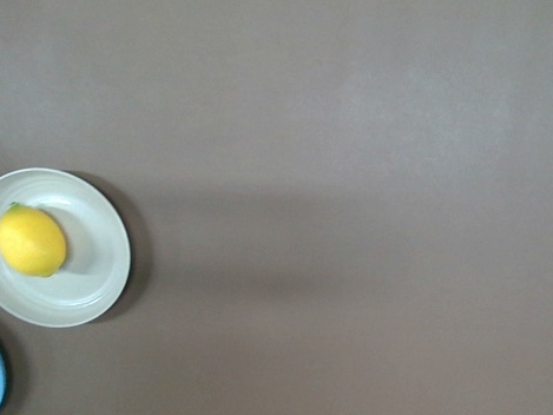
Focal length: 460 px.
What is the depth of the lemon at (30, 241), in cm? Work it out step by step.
True size ≈ 7.1 cm
Opposite edges: (7, 264), (53, 219)
Size in the image = √((53 − 7)² + (264 − 219)²) = 64 px
Distance = focal length × true size / size in the image = 460 × 7.1 / 64 = 51.0 cm
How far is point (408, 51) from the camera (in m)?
0.52
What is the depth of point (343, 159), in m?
0.55
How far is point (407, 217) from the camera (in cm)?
56.3
